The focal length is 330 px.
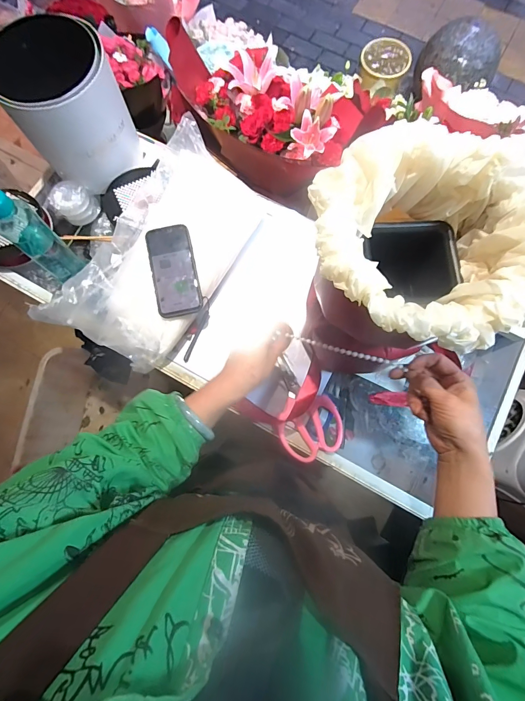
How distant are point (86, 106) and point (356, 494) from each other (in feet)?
4.776

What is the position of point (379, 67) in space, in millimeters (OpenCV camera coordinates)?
(779, -1880, 2177)

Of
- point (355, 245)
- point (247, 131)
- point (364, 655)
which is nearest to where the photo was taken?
point (364, 655)

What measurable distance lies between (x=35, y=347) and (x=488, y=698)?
1660mm

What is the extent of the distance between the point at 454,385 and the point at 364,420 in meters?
0.387

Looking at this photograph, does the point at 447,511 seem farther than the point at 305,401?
No

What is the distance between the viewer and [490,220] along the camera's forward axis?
35.0 centimetres

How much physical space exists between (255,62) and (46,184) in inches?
24.38

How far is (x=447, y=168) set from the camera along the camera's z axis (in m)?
0.316

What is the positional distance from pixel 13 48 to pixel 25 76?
0.121 ft

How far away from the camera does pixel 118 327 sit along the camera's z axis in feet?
1.800

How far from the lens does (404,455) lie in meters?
0.715

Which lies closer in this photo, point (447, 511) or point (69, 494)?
point (69, 494)

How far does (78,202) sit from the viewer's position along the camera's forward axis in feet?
2.006

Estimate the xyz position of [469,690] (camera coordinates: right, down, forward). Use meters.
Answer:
(0.137, 0.224, 0.216)

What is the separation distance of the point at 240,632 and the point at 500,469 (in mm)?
854

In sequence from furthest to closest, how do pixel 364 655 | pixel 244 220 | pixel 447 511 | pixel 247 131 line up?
pixel 247 131 → pixel 244 220 → pixel 447 511 → pixel 364 655

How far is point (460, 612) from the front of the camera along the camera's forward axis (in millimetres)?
300

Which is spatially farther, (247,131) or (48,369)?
(48,369)

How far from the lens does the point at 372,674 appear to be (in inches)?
7.88

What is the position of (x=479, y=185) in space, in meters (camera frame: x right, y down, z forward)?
(0.219, -0.166, 0.330)

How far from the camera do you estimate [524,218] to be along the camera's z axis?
0.311 meters

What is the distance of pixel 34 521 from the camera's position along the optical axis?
210 millimetres
